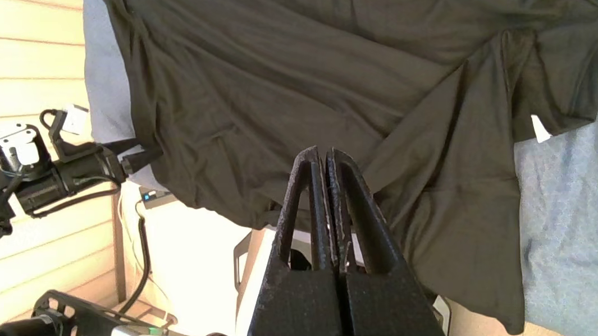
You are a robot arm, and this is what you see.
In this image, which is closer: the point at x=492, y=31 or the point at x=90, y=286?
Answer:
point at x=492, y=31
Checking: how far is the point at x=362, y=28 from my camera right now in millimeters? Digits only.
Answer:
405
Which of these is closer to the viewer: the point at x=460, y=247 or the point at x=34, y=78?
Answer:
point at x=460, y=247
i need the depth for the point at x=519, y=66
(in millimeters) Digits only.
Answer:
336
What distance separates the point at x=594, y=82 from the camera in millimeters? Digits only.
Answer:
313
